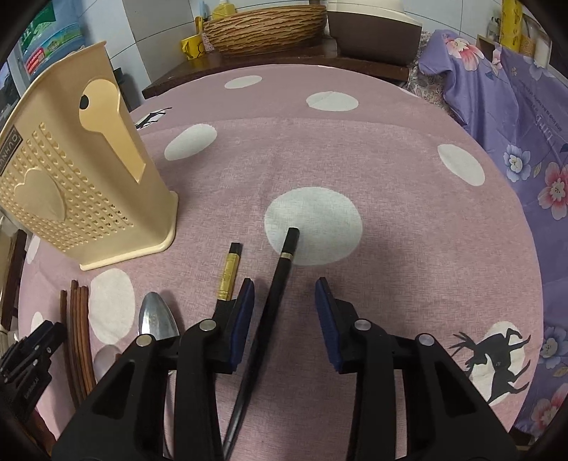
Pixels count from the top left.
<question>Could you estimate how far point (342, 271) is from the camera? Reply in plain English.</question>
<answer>It's about 132 mm away.</answer>
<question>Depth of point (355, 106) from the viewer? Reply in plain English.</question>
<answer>Roughly 240 mm.</answer>
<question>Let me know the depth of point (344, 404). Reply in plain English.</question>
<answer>Depth: 89 mm.</answer>
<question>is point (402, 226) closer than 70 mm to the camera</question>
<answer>No</answer>
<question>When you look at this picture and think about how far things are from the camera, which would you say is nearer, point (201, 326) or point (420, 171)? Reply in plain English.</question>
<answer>Point (201, 326).</answer>
